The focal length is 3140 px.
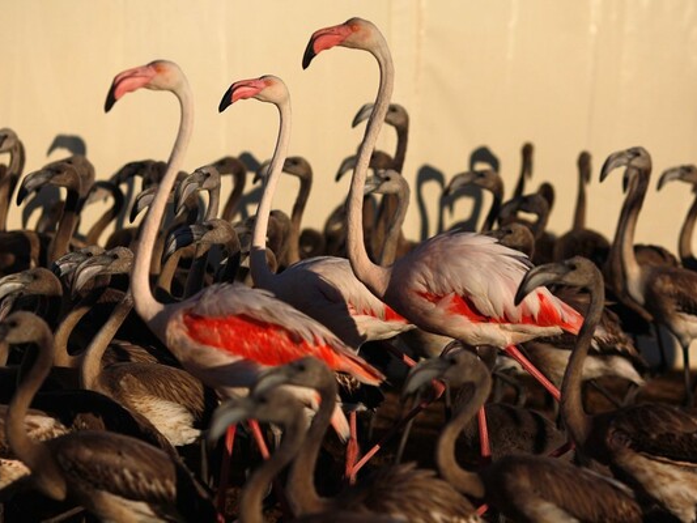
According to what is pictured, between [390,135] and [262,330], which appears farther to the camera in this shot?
[390,135]

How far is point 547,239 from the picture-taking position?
86.1 ft

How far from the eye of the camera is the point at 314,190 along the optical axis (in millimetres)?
26064

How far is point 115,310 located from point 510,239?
545 centimetres

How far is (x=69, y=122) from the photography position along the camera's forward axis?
82.0 feet

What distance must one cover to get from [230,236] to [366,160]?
5.00ft

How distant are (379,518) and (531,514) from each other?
1.49m

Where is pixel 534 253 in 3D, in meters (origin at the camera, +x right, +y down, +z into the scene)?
(1.41, -0.06, 23.84)

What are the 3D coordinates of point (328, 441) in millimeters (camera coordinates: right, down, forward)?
(-122, 1120, 19579)

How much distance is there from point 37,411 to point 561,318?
3.85m

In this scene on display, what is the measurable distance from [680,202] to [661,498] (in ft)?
40.7

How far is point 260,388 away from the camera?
12.5 meters

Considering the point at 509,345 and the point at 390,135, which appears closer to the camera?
the point at 509,345

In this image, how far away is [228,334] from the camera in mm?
15393

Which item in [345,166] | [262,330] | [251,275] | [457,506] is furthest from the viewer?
[345,166]

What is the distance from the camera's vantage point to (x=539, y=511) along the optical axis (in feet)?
43.3

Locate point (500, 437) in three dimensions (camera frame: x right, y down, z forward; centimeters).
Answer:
(83, 97, 1728)

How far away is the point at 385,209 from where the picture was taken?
2511 cm

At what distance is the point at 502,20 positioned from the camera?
1033 inches

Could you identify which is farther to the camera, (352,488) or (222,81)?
(222,81)

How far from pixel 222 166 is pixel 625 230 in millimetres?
3646

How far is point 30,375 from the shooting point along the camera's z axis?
1410cm

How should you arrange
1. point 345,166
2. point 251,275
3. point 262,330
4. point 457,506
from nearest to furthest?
1. point 457,506
2. point 262,330
3. point 251,275
4. point 345,166
